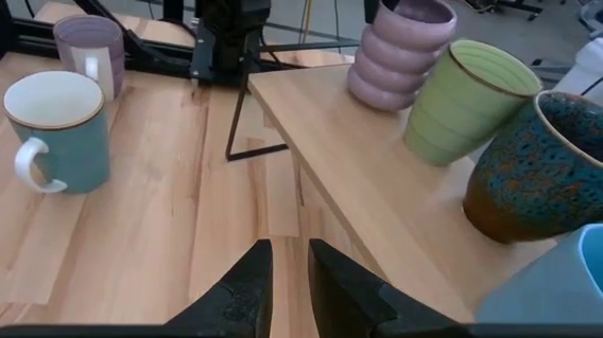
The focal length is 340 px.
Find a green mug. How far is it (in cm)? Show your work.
Location: (54, 101)
Edge pixels: (50, 71), (63, 191)
Span in the image = √((63 − 50)² + (191 − 71)²) = 121 px
Real span ≈ 13.4 cm
Depth = focal length × real span / span in the image = 340 × 13.4 / 121 = 37.7 cm
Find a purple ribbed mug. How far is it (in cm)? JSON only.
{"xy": [89, 38], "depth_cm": 46.4}
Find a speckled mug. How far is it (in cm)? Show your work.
Location: (533, 199)
Edge pixels: (532, 100), (532, 238)
Span in the image = 238 − 100 = 138 px
Real span ≈ 11.2 cm
Depth = focal length × real span / span in the image = 340 × 11.2 / 138 = 27.6 cm
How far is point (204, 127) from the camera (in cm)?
54.4
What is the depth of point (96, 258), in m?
0.38
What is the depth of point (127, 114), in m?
0.53
